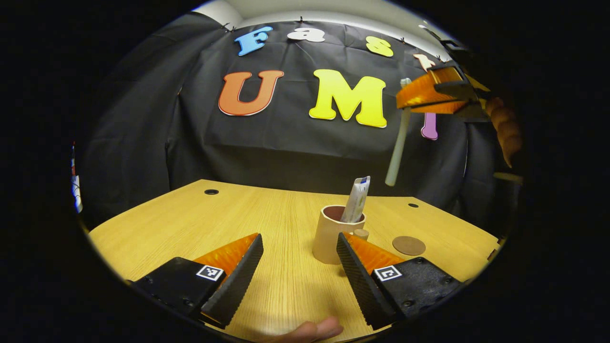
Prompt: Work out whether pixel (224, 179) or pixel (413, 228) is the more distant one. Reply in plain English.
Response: Looking at pixel (224, 179) and pixel (413, 228), the one further back is pixel (224, 179).

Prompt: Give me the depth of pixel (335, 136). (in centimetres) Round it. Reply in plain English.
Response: Relative to the camera, pixel (335, 136) sits at a depth of 57 centimetres.

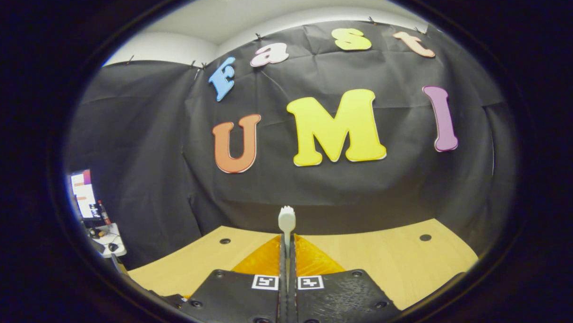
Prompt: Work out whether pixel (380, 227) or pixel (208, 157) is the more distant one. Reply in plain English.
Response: Looking at pixel (380, 227) and pixel (208, 157), the one further back is pixel (208, 157).

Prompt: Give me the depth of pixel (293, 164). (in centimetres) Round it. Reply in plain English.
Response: Relative to the camera, pixel (293, 164) sits at a depth of 62 centimetres.

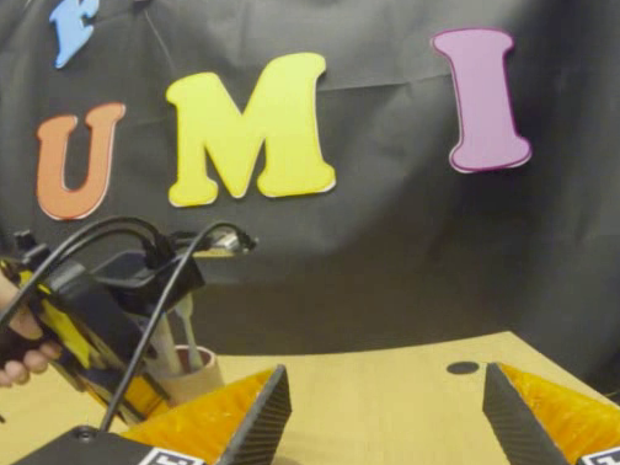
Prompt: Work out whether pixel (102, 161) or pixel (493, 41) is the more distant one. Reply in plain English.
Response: Looking at pixel (102, 161) and pixel (493, 41), the one further back is pixel (102, 161).

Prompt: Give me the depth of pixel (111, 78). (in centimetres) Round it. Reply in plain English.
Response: Relative to the camera, pixel (111, 78) sits at a depth of 87 centimetres.

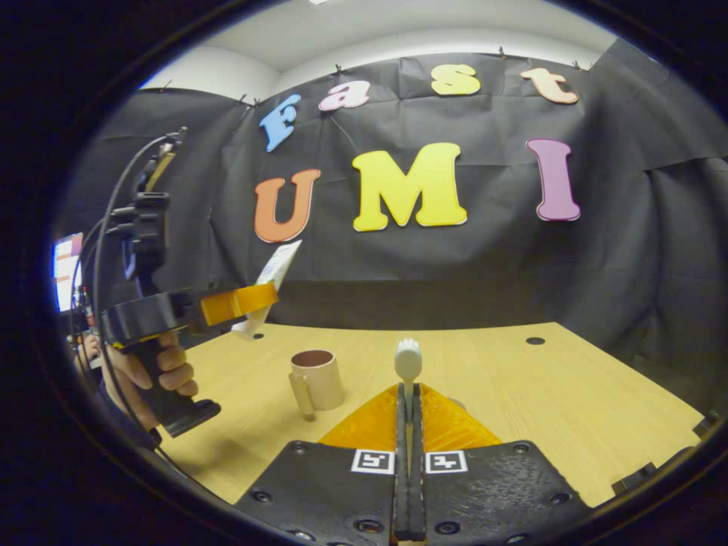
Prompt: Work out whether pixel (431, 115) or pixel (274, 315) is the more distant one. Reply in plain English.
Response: Looking at pixel (431, 115) and pixel (274, 315), the one further back is pixel (274, 315).

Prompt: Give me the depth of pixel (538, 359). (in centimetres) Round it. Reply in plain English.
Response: Relative to the camera, pixel (538, 359) sits at a depth of 40 centimetres.

